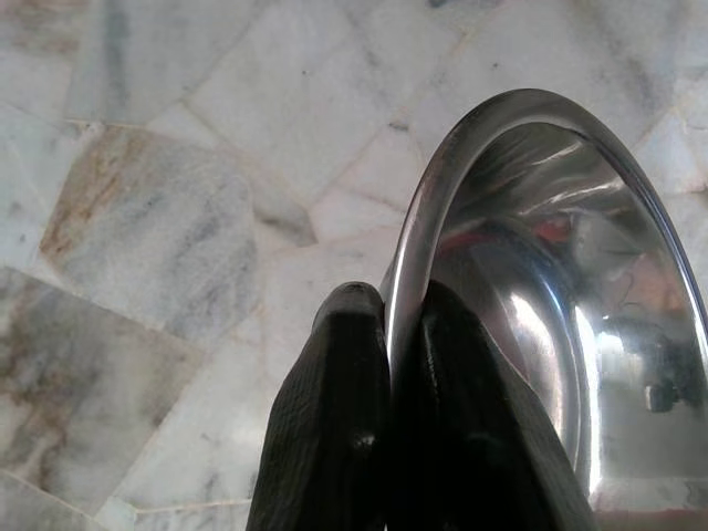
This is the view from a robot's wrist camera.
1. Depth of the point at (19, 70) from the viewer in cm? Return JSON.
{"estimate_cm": 91.4}
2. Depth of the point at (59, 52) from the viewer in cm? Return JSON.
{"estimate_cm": 90.4}
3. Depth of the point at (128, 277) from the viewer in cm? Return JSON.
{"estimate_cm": 82.3}
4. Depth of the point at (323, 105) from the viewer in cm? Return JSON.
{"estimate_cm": 80.9}
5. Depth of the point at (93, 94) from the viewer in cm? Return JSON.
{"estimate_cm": 88.1}
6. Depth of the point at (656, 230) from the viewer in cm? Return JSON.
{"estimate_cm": 18.2}
